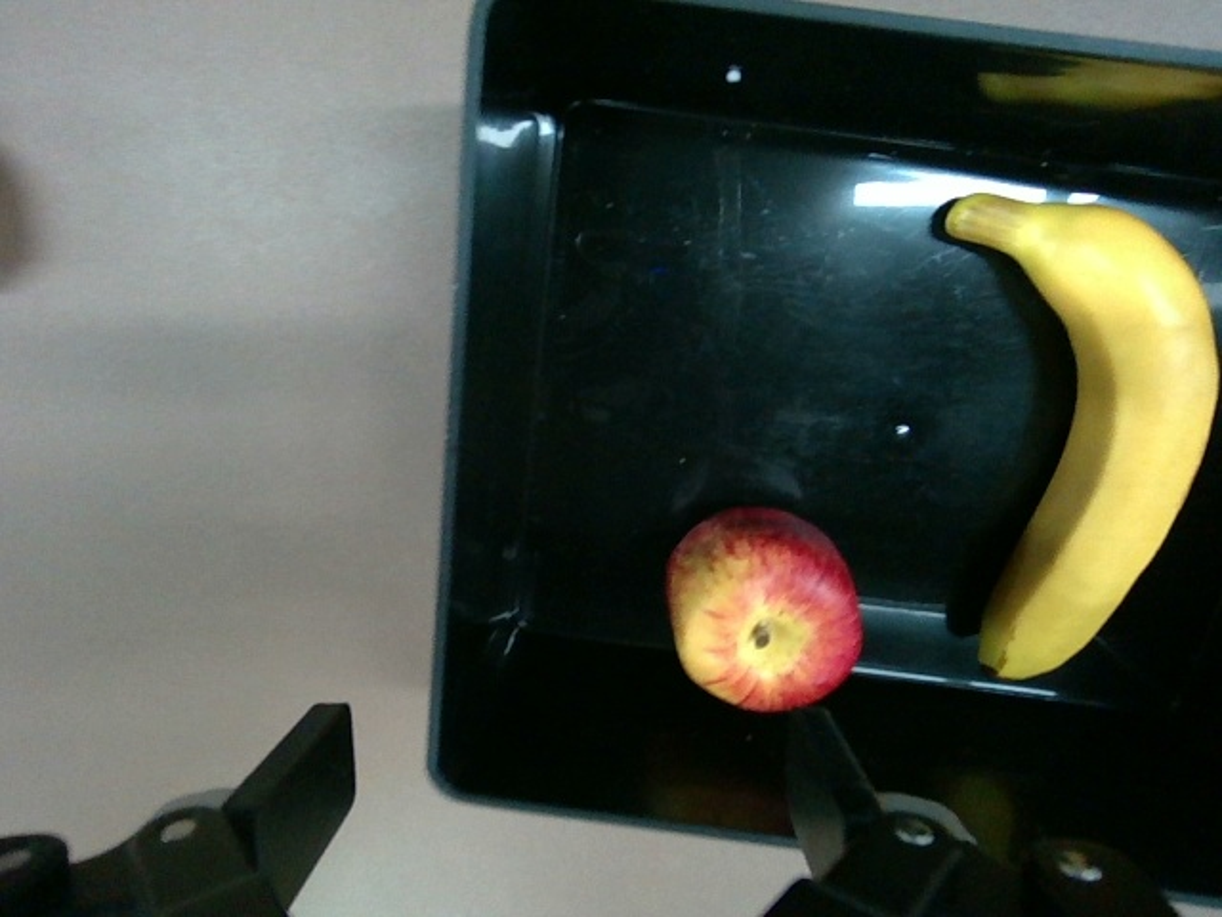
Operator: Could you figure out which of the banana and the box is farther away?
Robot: the banana
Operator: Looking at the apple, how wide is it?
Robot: 0.066 meters
